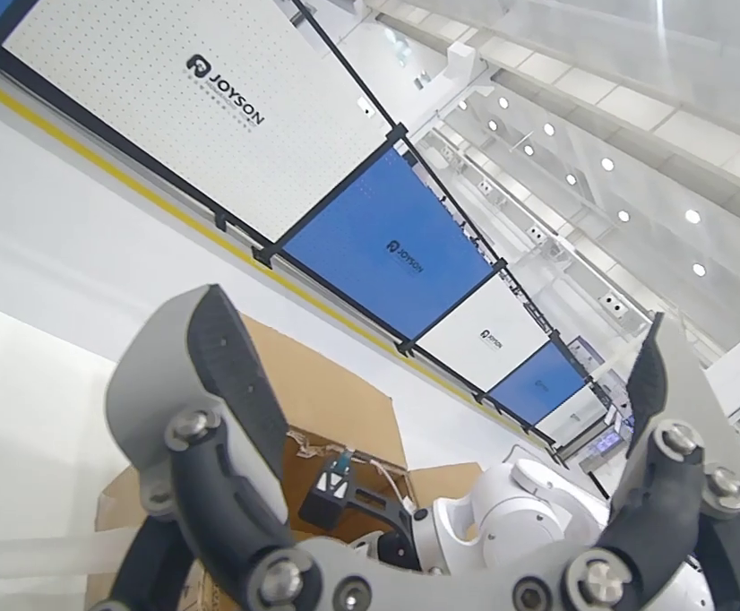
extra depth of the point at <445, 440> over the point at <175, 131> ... 0.98 m
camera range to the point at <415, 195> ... 2.81 m
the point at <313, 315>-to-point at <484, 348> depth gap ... 1.26 m
